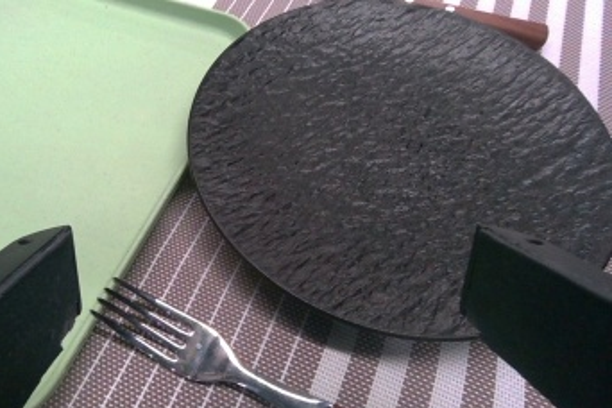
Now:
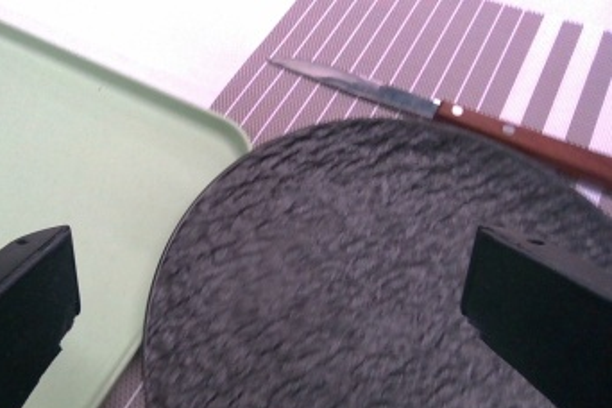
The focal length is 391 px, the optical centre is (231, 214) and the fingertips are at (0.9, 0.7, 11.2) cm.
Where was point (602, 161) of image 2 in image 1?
[529, 27]
